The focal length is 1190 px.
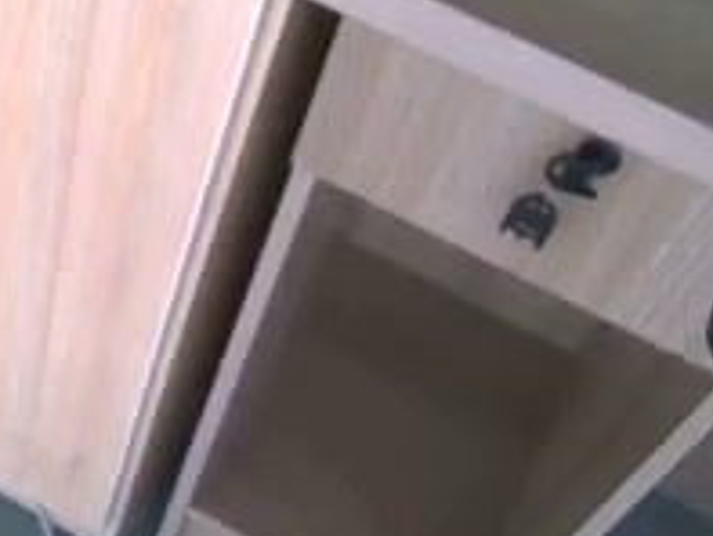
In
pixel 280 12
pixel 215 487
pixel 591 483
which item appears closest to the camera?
pixel 280 12

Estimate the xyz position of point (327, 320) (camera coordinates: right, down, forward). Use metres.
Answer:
(-0.035, 0.057, 1.220)

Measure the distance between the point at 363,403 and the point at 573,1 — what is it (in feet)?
1.975

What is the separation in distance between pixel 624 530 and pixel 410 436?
0.977 feet

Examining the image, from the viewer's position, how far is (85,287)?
0.819 metres

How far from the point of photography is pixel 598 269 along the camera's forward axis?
2.268ft

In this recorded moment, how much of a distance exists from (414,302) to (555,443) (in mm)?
248

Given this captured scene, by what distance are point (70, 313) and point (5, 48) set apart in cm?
21.6

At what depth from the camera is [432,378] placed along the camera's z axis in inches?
47.90

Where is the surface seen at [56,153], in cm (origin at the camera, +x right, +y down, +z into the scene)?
(-19.3, -7.2, 74.6)

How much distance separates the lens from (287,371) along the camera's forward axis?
1163 mm

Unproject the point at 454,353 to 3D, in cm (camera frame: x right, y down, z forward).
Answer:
(9.3, 9.2, 125.0)

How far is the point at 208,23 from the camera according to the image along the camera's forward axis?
0.652 metres

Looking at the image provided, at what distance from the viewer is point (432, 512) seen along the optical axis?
111.6 cm

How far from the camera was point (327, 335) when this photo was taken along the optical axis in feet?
3.968

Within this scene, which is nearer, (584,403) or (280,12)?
(280,12)

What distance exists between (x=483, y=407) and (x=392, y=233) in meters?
0.201

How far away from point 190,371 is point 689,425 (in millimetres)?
365

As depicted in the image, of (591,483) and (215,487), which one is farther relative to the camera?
(215,487)

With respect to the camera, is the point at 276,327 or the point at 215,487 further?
the point at 215,487

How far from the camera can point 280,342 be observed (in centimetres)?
98.7

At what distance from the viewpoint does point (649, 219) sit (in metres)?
0.661

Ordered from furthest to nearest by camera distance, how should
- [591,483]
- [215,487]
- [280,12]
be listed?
[215,487], [591,483], [280,12]
